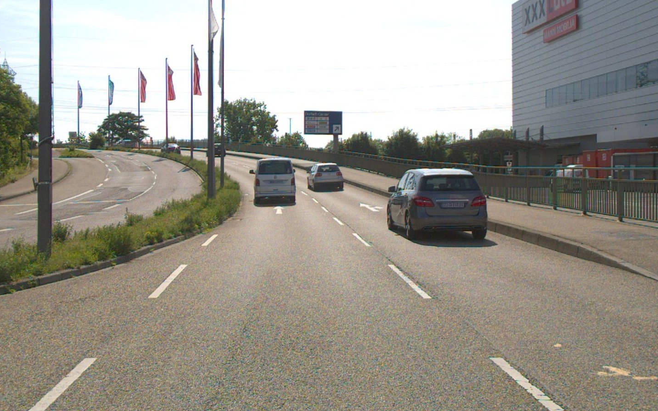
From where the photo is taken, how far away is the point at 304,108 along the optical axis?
65241 mm

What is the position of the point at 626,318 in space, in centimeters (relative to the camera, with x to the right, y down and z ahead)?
(303, 110, 769)

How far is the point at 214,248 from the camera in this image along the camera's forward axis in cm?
1323

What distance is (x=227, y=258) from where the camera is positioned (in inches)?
471

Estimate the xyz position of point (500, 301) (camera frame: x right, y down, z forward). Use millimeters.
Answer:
(1963, 1045, 8578)

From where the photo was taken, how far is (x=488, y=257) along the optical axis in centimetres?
1220

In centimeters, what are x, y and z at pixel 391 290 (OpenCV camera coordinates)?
(78, 101, 925)

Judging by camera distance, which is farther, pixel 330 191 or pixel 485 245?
pixel 330 191

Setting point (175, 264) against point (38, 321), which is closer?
point (38, 321)

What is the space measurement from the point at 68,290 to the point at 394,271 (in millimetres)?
4492

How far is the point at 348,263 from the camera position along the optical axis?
38.1ft

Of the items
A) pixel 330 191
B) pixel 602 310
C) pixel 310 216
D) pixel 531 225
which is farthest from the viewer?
pixel 330 191

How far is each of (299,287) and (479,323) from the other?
2691 millimetres

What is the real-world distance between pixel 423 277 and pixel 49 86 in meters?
6.40

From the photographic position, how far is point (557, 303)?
8486 mm

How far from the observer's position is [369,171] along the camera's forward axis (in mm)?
48789

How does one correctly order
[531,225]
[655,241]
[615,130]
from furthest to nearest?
1. [615,130]
2. [531,225]
3. [655,241]

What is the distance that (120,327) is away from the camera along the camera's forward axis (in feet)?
22.9

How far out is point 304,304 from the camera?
8278mm

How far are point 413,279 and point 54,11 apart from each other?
22.4ft

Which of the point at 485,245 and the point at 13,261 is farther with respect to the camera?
the point at 485,245

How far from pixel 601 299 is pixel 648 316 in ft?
3.01

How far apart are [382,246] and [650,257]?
15.1ft
